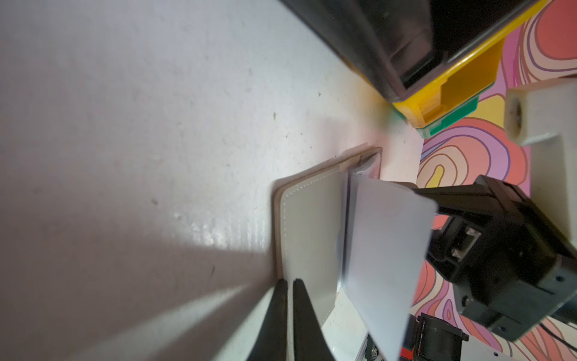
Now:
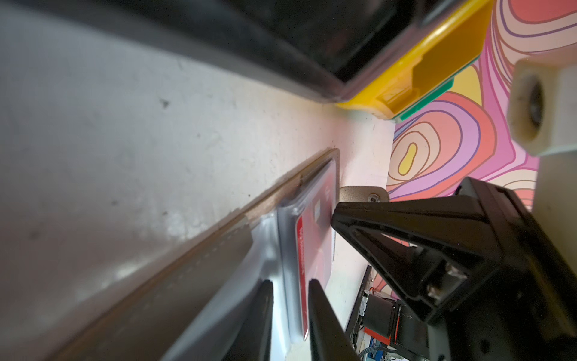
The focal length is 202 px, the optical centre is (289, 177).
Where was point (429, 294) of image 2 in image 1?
[453, 255]
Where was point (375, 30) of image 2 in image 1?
[423, 65]
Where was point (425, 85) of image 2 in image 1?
[451, 103]
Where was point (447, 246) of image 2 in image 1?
[465, 211]
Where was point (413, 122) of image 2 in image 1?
[440, 145]
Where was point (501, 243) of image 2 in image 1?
[506, 206]
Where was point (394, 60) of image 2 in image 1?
[431, 79]
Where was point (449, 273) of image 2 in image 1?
[467, 233]
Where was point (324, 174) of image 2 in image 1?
[374, 161]
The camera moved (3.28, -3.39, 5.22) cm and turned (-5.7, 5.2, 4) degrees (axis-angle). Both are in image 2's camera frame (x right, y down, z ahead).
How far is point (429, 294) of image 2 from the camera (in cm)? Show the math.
Match in image 1: (453, 255)
Lens distortion: small, but non-square pixels can throw off triangulation
Depth by eye ~ 11.6 cm
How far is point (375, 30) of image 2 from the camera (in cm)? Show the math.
Match in image 1: (423, 65)
Lens distortion: small, but non-square pixels can throw off triangulation
Depth by eye ~ 4.4 cm
